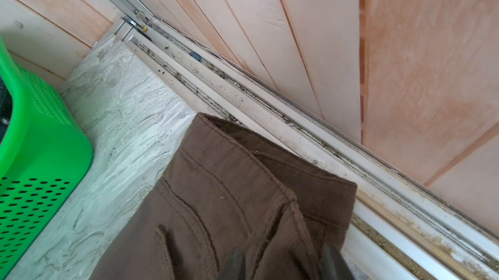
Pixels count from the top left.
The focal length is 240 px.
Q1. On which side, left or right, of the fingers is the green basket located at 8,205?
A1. left

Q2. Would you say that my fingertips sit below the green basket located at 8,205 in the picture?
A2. yes

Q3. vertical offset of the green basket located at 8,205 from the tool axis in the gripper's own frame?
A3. 8.7 cm down

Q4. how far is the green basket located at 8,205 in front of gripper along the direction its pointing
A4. about 11.7 cm

